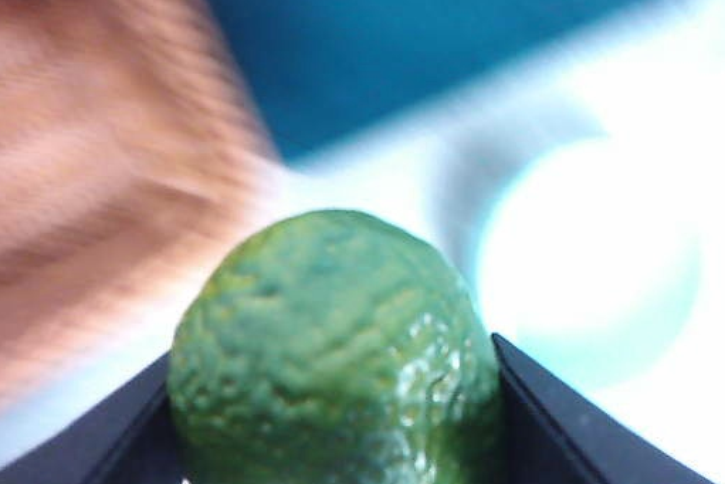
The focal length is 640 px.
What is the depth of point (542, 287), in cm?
34.8
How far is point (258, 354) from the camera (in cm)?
8.3
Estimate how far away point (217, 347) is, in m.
0.087
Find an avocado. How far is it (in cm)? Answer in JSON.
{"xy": [338, 376], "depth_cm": 8.0}
